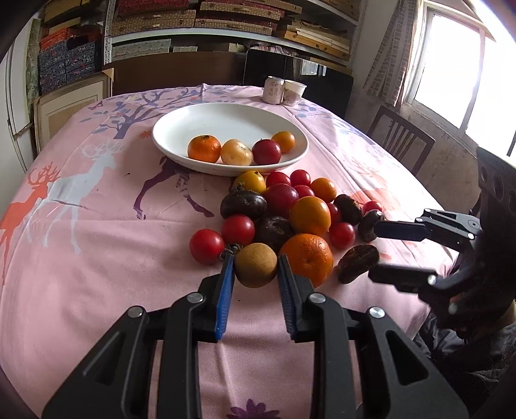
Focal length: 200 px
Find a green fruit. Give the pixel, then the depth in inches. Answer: not found
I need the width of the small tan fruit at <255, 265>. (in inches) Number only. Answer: 1.0
